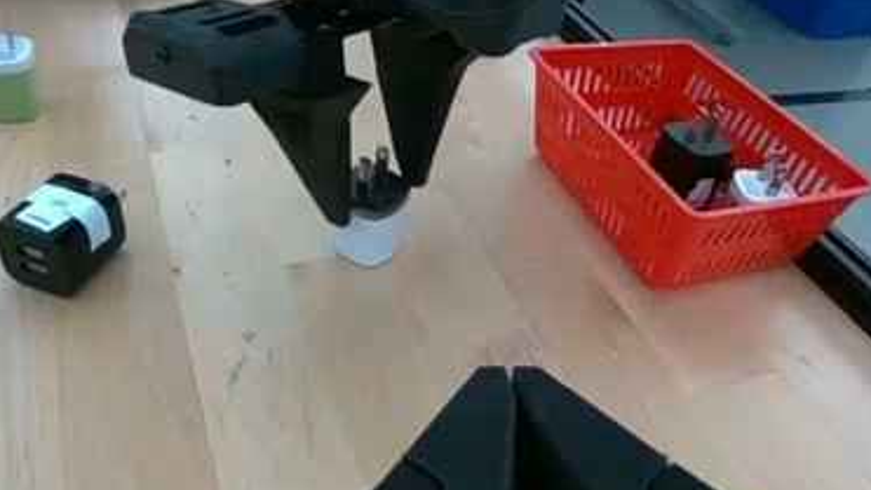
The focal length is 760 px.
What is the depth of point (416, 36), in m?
0.318
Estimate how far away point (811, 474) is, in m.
0.292
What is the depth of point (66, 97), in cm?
41.3
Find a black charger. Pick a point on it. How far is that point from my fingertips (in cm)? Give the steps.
Where the fingertips would meet: at (507, 395), depth ≈ 10.9 cm
Black charger: at (62, 230), depth ≈ 28.9 cm
Ahead = object depth - fingertip depth = 28.9 - 10.9 = 18.0 cm
Right of the fingertips ≈ -15.3 cm
Down from the fingertips ≈ -3.2 cm
Total distance = sqrt(ahead^2 + right^2 + down^2) = sqrt(18.0^2 + (-15.3)^2 + (-3.2)^2) = 23.8 cm
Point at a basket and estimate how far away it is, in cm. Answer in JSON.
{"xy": [613, 87], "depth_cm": 43.9}
